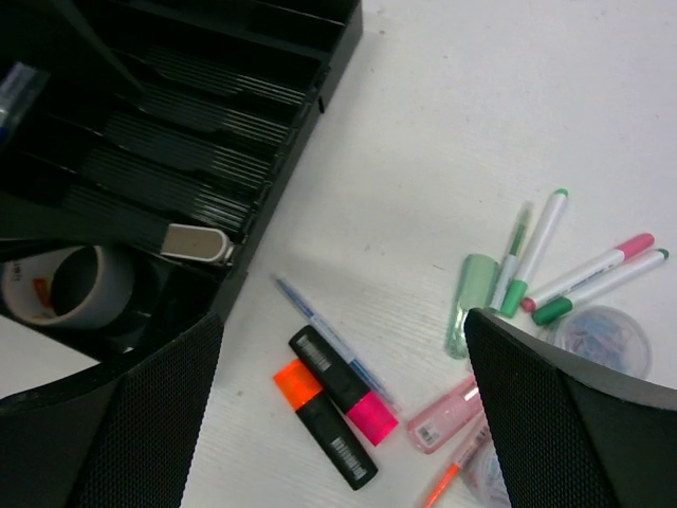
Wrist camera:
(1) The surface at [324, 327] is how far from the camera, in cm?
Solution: Approximately 33.6cm.
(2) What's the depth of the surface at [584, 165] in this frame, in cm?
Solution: 36.7cm.
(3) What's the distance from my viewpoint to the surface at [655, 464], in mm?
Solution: I'd estimate 60mm.
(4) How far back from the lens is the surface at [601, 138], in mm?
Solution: I'd estimate 373mm.
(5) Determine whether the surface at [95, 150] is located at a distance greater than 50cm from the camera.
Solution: no
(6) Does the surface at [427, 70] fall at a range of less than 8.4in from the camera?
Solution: no
